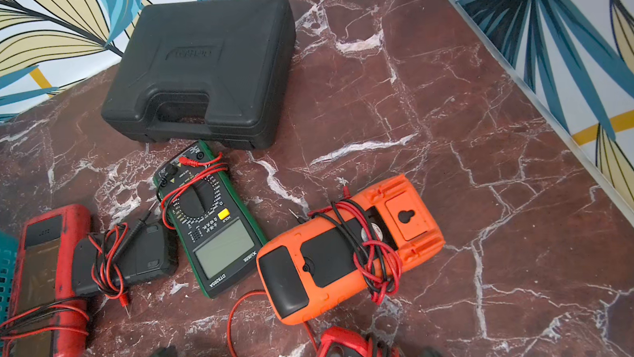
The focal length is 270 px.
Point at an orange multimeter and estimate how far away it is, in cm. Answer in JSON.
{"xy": [311, 275], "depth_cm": 24.5}
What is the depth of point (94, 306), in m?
0.345
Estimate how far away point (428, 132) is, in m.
0.315
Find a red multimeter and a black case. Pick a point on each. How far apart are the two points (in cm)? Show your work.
Red multimeter: at (39, 353), depth ≈ 29.4 cm
Black case: at (202, 72), depth ≈ 33.0 cm
Difference across the image ≈ 34.9 cm
Depth difference = 33.0 − 29.4 = 3.6 cm
Total distance = √(difference across the image² + depth difference²) = √(34.9² + 3.6²) = 35.1 cm
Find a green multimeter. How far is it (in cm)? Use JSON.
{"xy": [221, 236], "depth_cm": 30.2}
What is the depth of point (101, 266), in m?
0.301
